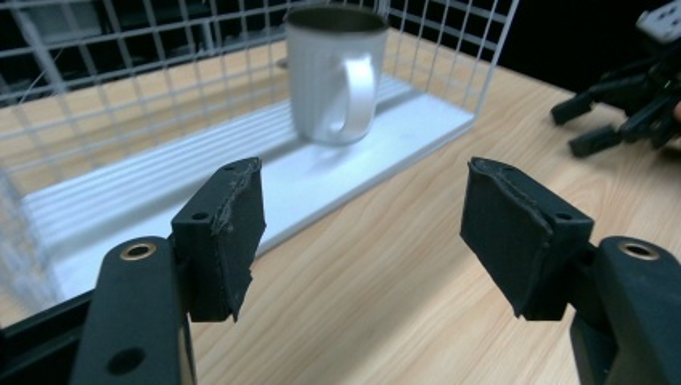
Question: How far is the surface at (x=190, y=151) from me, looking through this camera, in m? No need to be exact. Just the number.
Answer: 0.31

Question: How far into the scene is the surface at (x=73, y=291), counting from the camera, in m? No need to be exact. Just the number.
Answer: 0.20

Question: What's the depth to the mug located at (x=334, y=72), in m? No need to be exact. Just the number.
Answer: 0.27

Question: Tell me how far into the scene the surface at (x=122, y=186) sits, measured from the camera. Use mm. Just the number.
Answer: 268

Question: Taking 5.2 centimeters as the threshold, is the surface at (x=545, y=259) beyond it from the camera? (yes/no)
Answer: Yes.

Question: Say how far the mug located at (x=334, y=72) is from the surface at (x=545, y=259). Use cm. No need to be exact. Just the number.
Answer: 23

